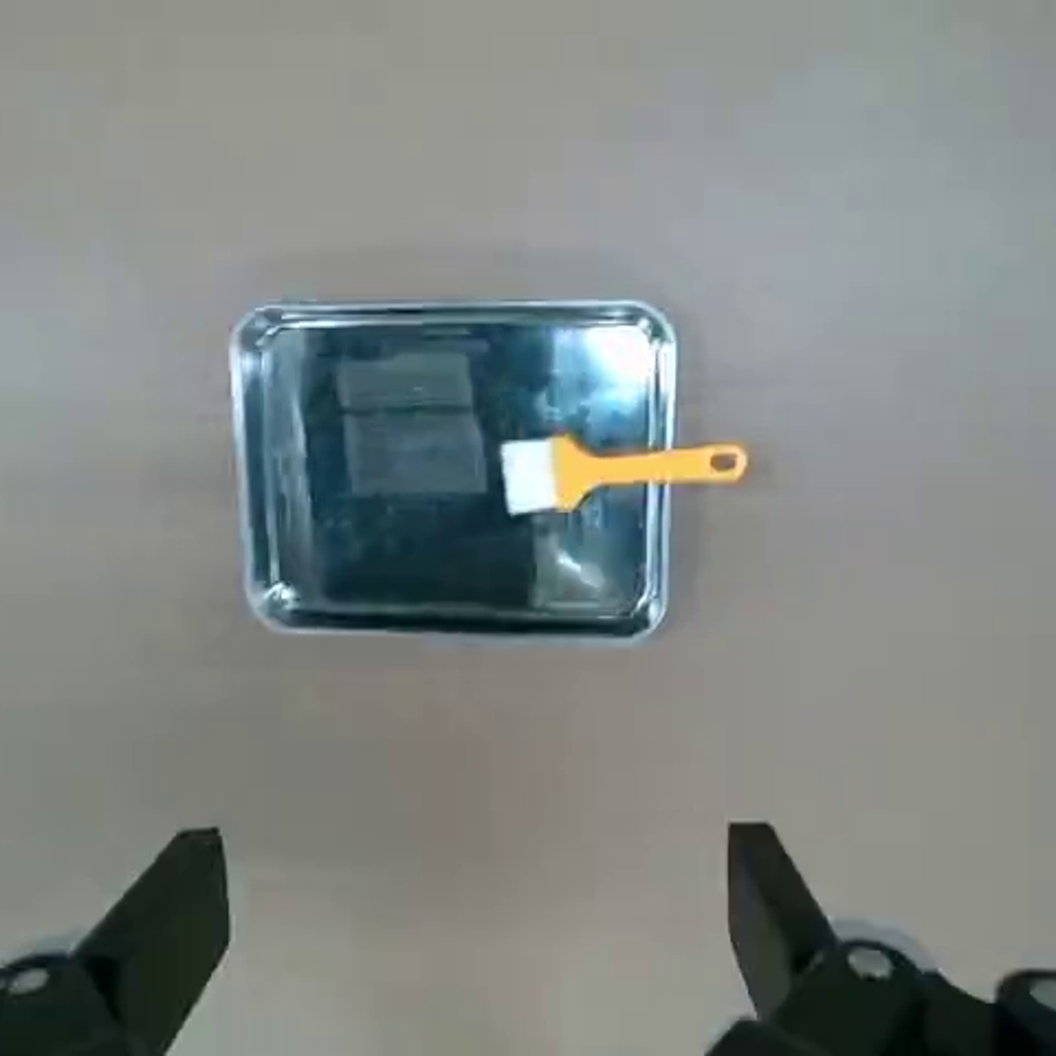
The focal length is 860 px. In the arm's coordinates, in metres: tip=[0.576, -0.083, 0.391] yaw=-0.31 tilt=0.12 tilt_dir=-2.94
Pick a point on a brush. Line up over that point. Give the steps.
Brush: pixel (551, 474)
Spot straight below the gripper: (586, 510)
Error right in the image ≈ -0.021 m
Error up in the image ≈ 0.024 m
Image right, in the arm's axes = (cos(yaw), sin(yaw)) = (cos(-0.31), sin(-0.31)) = (0.952, -0.305)
Image up, in the arm's axes = (-sin(yaw), cos(yaw)) = (0.305, 0.952)
Move = error right × image right + error up × image up = -0.021 × (0.952, -0.305) + 0.024 × (0.305, 0.952) = (-0.013, 0.029) m
New position = tip + move = (0.576, -0.083) + (-0.013, 0.029) = (0.563, -0.054) m
Length of the move = √((-0.013)² + 0.029²) = 0.032 m
Lined up before moving (within 0.02 m)? 0.032 ≥ 0.02, so no
